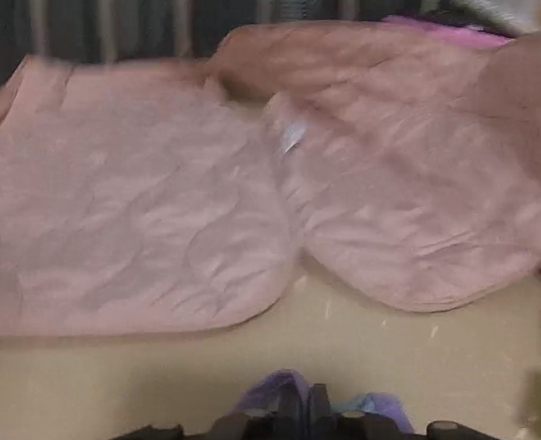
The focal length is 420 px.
how much farther is the surface at [389, 99] compared to the surface at [162, 224]
(in millimetres) Use a full sentence.

Subtracting the depth of the surface at [162, 224] from that of the surface at [389, 99] gives 144 mm.

What's the distance from my viewpoint to the surface at [356, 300] (millimetres)? Use a full sentence.

In this image, the depth of the surface at [356, 300] is roughly 222 mm.

Along the viewing direction, how far away is the surface at [313, 320] (millimetres)? Use a full sentence.

The camera is separated from the surface at [313, 320] by 209 mm.

Estimate the distance that separates the surface at [389, 99] and the surface at [526, 231]. (in millimetres) Use a full sentence.

The 3D distance between the surface at [389, 99] and the surface at [526, 231] comes to 242 mm.

